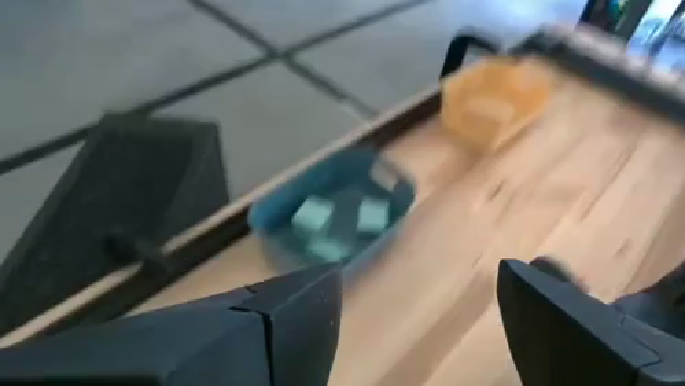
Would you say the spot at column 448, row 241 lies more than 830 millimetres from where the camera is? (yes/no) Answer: No
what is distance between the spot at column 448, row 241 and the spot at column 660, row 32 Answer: 2677 millimetres
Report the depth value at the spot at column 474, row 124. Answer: Close to 563 millimetres.
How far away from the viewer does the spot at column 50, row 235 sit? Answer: Approximately 785 millimetres.
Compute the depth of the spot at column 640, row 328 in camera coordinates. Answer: About 65 millimetres.
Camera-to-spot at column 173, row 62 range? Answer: The depth is 2197 millimetres.
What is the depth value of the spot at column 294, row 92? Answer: 2103 millimetres.
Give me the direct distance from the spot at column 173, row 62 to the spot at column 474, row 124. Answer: They're about 1973 millimetres apart.
